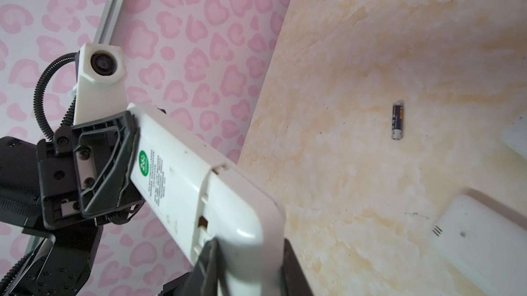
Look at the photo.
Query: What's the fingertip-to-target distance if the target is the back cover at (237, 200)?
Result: 2.4 cm
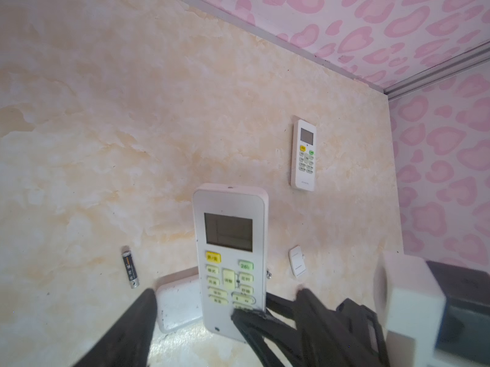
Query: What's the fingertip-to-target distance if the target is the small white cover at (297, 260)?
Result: 33.7 cm
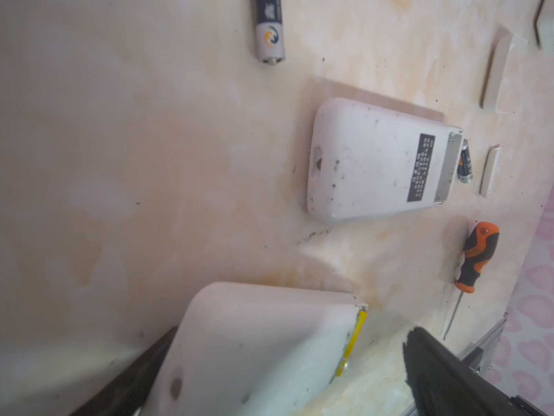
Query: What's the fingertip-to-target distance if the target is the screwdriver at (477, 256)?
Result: 26.4 cm
